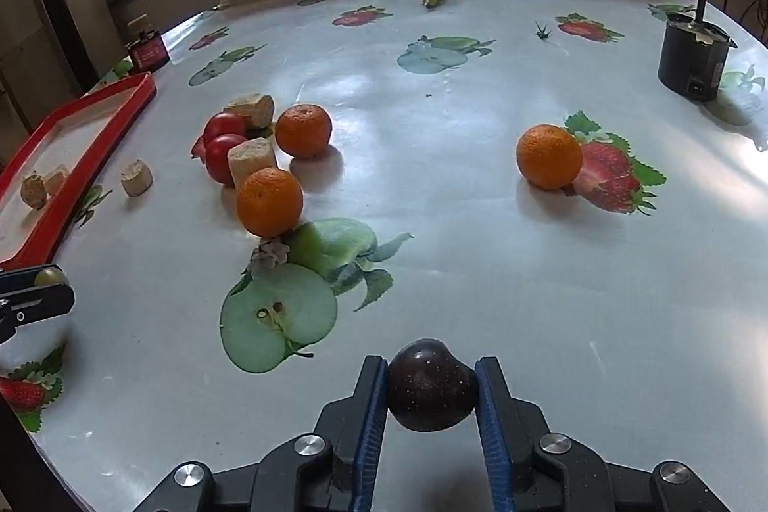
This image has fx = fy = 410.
Q1. how wide the dark purple fruit @ x=434, y=388 is? In centimeters, please. Number only.
A1. 2.6

Q2. Which is nearer to the camera, would you say: the green fruit @ x=284, y=311 or the dark purple fruit @ x=434, y=388?
A2. dark purple fruit

Q3. How far away does the beige chunk @ x=247, y=156 sit from the point where this was shot? In centimeters, please. Number only.
A3. 20.3

